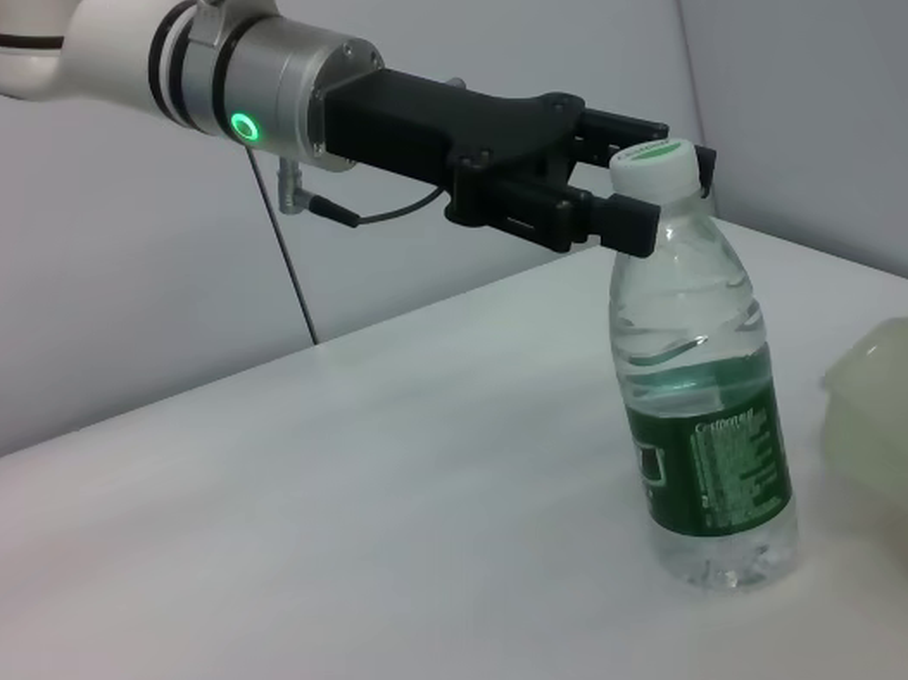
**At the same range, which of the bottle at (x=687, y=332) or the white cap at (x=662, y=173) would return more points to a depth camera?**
The bottle

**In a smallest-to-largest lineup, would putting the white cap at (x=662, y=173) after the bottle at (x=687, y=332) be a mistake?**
Yes

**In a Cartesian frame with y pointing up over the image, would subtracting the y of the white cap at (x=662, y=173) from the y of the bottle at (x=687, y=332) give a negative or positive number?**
Negative

